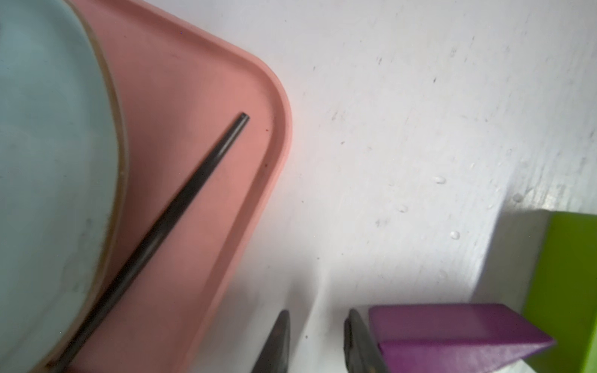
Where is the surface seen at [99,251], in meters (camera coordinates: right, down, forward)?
(-0.081, 0.025, 0.111)

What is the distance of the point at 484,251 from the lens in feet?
0.36

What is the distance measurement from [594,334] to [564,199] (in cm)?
5.3

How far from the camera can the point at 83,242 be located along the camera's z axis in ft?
0.41

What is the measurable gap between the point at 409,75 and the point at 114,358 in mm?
193

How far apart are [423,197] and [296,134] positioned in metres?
0.07

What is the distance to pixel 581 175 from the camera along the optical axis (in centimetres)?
10.3

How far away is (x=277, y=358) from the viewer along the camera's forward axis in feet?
0.24

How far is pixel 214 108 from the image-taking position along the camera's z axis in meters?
0.13

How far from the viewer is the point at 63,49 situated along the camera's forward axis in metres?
0.13

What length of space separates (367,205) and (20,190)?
171 millimetres

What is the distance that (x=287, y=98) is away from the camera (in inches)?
4.62

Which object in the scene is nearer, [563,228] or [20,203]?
[563,228]

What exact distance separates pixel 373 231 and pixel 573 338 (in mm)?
75

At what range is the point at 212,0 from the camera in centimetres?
13.4

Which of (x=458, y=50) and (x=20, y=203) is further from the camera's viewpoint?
(x=20, y=203)

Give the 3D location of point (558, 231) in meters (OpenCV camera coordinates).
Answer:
(0.108, 0.018, 0.098)

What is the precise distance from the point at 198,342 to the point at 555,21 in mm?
221

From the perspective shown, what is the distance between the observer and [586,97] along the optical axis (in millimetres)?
103

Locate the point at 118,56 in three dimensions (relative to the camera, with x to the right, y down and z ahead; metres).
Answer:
(-0.094, -0.064, 0.138)
